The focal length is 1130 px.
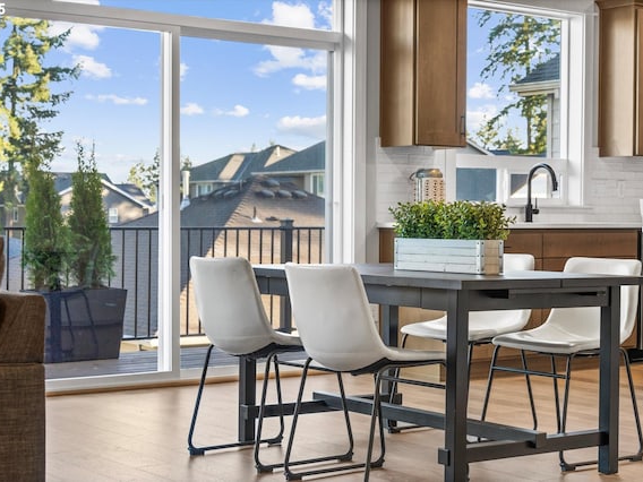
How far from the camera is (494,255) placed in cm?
417

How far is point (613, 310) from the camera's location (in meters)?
4.21

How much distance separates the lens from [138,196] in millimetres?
6471

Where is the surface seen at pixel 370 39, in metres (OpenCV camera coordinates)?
(0.31, -1.28, 7.15)

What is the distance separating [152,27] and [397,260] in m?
2.66

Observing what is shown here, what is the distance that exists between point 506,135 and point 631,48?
1089 mm

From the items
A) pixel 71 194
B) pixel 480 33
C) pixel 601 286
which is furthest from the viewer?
pixel 480 33

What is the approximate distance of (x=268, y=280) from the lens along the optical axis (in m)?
4.77

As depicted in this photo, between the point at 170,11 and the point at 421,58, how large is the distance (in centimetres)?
155

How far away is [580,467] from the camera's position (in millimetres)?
4294

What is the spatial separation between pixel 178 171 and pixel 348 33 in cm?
147

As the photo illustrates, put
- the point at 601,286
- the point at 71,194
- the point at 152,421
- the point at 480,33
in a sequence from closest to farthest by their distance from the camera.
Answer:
the point at 601,286 → the point at 152,421 → the point at 71,194 → the point at 480,33

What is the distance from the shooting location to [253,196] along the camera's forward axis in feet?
22.7

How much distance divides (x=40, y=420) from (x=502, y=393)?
3.48 meters

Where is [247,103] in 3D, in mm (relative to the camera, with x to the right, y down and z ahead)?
(-452, -839, 6869)

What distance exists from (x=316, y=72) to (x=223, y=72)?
67 centimetres

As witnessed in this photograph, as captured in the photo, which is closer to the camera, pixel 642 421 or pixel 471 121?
pixel 642 421

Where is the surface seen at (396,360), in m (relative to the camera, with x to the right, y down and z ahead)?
(0.26, 0.41, 3.88)

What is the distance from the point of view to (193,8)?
666cm

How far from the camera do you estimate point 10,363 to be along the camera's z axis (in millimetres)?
3185

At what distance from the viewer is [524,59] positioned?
8015 mm

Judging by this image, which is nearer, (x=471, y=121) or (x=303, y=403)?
(x=303, y=403)

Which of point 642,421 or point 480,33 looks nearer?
point 642,421
